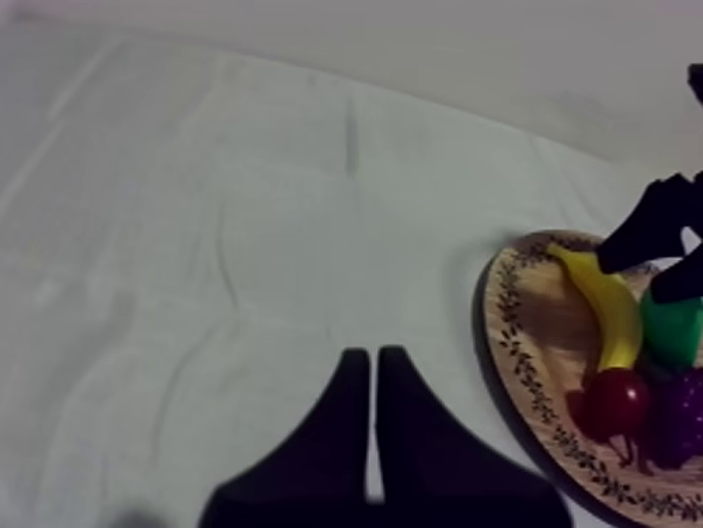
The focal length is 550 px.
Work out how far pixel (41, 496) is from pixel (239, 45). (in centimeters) 54.3 cm
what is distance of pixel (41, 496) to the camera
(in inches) 9.5 in
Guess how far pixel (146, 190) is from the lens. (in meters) 0.417 m
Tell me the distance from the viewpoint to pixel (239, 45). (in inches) 24.2 in
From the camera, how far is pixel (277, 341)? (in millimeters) 346 mm
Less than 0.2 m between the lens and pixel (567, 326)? no
